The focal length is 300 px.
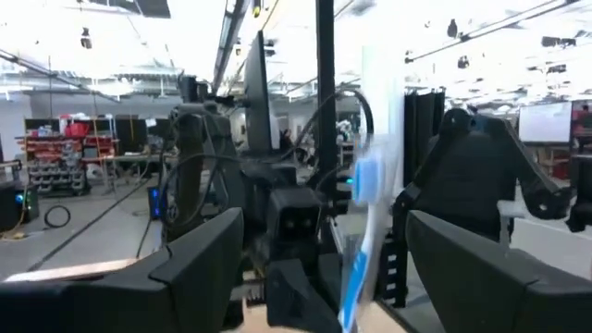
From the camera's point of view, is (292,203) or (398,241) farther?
(398,241)

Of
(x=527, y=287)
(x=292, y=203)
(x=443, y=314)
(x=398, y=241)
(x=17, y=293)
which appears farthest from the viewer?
(x=398, y=241)

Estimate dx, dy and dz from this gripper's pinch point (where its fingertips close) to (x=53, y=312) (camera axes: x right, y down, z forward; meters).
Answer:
(-0.039, -0.002, -0.074)

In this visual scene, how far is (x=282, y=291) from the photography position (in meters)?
0.265

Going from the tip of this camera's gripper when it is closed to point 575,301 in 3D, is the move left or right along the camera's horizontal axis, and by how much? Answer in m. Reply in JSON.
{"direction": "right", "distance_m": 0.036}

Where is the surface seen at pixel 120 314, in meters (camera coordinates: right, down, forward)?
(-0.027, 0.022, 0.045)

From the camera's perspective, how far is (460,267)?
77 mm

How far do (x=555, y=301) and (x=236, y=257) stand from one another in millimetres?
81

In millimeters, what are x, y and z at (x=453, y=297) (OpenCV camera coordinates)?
(42, 35, 80)

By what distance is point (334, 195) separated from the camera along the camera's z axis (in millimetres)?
755

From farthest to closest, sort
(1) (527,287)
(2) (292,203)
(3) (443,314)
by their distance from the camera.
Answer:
(2) (292,203), (3) (443,314), (1) (527,287)

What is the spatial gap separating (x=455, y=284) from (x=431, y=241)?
0.045ft

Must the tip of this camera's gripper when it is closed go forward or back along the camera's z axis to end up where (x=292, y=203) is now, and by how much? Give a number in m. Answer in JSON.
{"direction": "forward", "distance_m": 0.190}

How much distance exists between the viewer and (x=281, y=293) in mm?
266

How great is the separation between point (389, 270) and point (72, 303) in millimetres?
877

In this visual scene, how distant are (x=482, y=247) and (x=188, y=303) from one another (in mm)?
72

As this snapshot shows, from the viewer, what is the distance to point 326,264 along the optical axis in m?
0.297

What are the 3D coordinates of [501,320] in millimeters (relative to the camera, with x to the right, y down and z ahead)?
(44, 33, 64)

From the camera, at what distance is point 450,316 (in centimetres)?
8.1

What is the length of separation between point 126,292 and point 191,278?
2.2 centimetres

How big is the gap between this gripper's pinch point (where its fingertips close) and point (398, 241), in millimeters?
795

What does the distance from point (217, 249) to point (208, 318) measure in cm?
1.8

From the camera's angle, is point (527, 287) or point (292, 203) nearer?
point (527, 287)

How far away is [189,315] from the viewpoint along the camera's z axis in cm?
6.7

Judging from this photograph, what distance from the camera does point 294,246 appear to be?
1.009ft

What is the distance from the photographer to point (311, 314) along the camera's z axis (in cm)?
24.7
